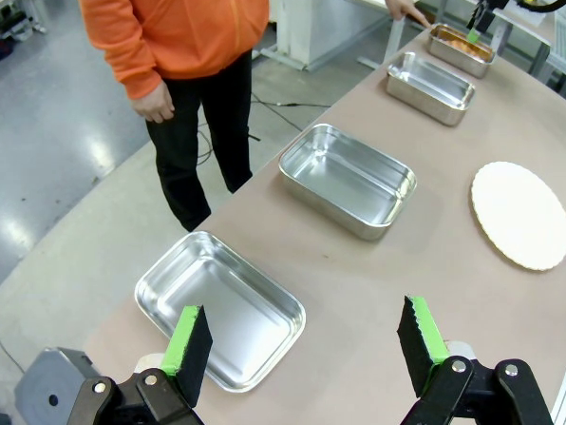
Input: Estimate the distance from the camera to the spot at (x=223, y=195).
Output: 1.64 m.
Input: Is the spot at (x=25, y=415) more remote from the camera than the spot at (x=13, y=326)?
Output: No.
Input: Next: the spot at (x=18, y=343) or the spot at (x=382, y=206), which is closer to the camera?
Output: The spot at (x=382, y=206).
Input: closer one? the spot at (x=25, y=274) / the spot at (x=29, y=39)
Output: The spot at (x=25, y=274).
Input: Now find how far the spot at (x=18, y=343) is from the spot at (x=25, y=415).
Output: 0.75 m.
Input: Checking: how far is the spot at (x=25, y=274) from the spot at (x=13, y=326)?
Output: 0.28 m.
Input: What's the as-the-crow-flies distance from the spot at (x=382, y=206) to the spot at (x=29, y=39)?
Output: 4.25 m.
